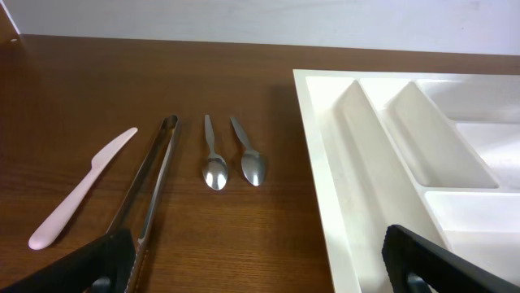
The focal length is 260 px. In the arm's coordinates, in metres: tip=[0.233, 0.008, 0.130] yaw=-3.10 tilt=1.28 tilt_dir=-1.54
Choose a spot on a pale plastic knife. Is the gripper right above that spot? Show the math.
Pale plastic knife: at (45, 234)
Spot straight below the gripper: below the picture
Gap right in the picture ≈ -0.190 m
Gap up in the picture ≈ 0.073 m
Picture right, in the arm's axes = (cos(yaw), sin(yaw)) = (cos(-3.10), sin(-3.10)) = (-0.999, -0.042)
Picture up, in the arm's axes = (-sin(yaw), cos(yaw)) = (0.042, -0.999)
Move = gap right × picture right + gap up × picture up = -0.190 × (-0.999, -0.042) + 0.073 × (0.042, -0.999) = (0.193, -0.065) m
New position = tip + move = (0.233, 0.008) + (0.193, -0.065) = (0.426, -0.057) m
Distance to move = √(0.193² + (-0.065)²) = 0.204 m
Lined up (within 0.02 m)? 0.204 ≥ 0.02, so no
